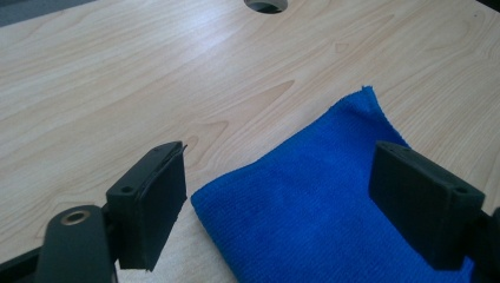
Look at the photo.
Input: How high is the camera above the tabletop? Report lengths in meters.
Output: 0.156 meters
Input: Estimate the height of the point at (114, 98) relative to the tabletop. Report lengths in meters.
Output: 0.000 meters
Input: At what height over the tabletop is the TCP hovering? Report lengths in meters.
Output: 0.058 meters
